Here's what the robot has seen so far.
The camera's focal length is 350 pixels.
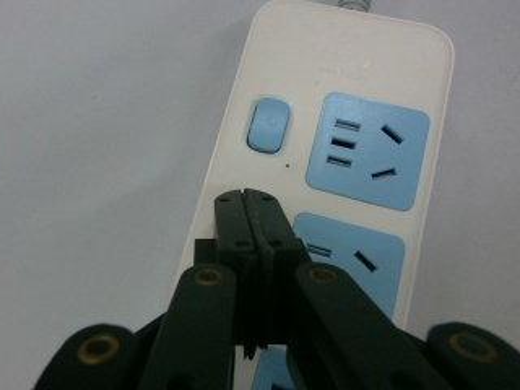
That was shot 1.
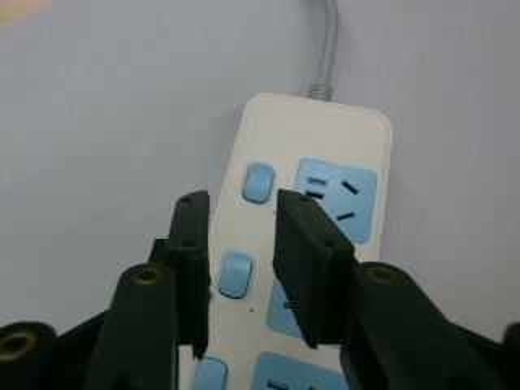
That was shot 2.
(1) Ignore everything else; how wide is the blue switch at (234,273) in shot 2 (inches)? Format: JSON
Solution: {"estimate_in": 0.5}
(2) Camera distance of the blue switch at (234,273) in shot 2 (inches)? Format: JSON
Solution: {"estimate_in": 5.8}
